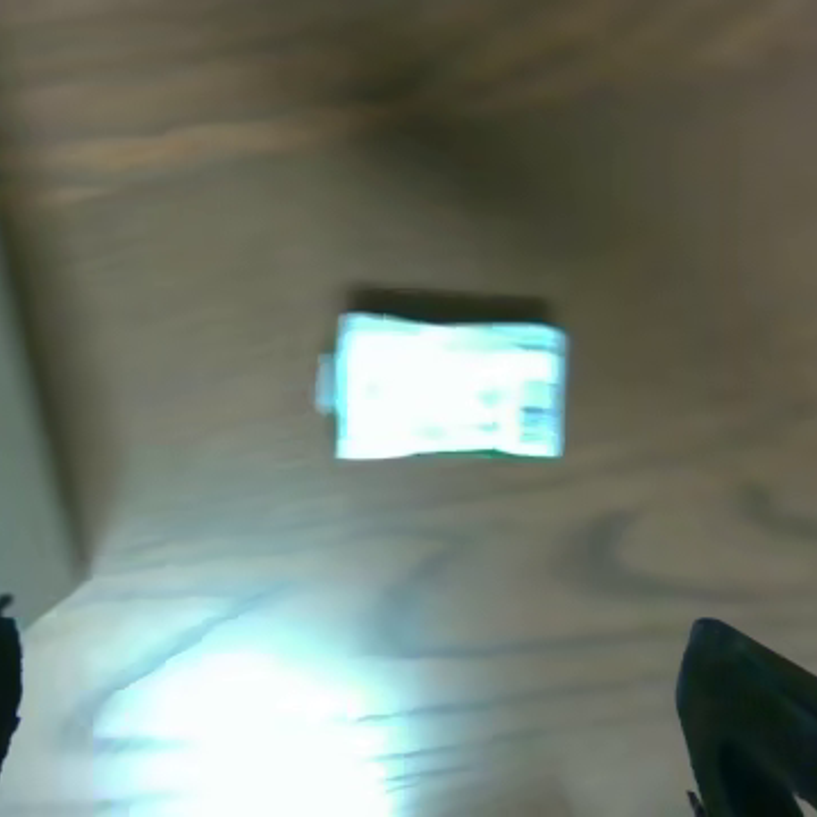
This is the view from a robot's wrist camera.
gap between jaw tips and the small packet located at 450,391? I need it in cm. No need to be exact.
21
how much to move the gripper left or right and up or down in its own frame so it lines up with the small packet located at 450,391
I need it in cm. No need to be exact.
4 to the right / 4 down
